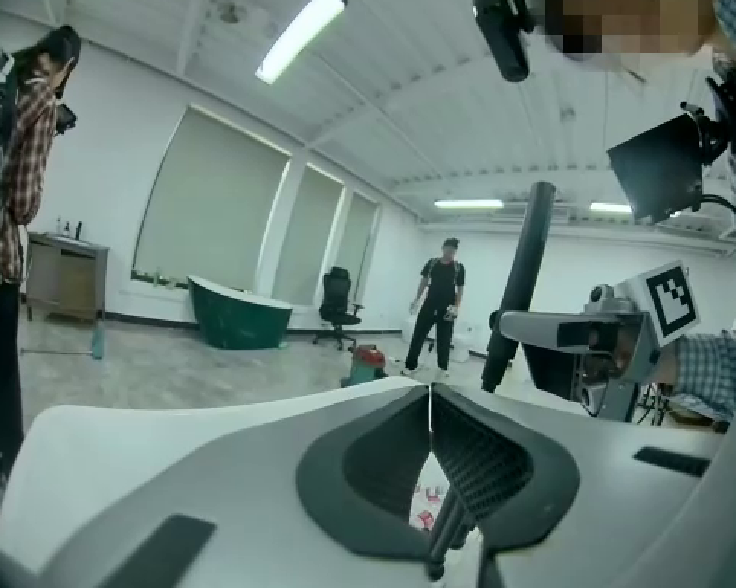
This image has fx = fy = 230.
the green bathtub at 240,310 further from lens than the spot at pixel 315,135
A. Yes
B. No
B. No
The spot at pixel 446,185 is how far from the camera?
A. 0.74 meters
B. 3.44 meters
C. 1.60 meters
B. 3.44 meters
Estimate, in the real 3D scene, the distance from the spot at pixel 312,95 to the green bathtub at 240,310.
A. 2.73 meters
B. 1.35 meters
A. 2.73 meters
What's the length of the vector from the spot at pixel 402,168 to the spot at pixel 367,338?
A. 3.24 meters
B. 11.19 meters
C. 6.02 meters
A. 3.24 meters
what is distance of the spot at pixel 590,217 to the camera
A. 2.81 meters
B. 1.83 meters
C. 1.18 meters
A. 2.81 meters
